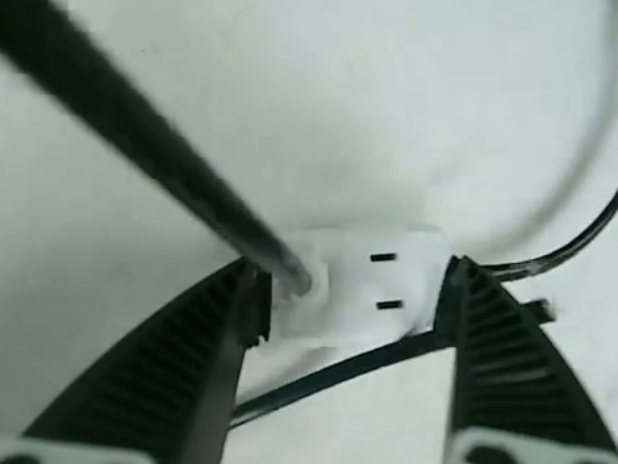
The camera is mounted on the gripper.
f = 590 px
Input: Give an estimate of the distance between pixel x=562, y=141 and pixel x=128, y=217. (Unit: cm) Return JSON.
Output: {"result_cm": 13.1}
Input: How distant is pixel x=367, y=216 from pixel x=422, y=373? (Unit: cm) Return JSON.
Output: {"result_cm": 4.7}
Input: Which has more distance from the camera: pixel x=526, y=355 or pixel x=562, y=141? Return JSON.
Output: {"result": "pixel x=562, y=141"}
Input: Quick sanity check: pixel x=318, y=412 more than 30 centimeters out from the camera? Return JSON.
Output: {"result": false}
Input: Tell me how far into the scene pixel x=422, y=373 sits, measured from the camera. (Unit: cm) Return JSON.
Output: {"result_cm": 16.8}
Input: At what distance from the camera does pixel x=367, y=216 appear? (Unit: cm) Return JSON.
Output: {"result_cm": 17.1}
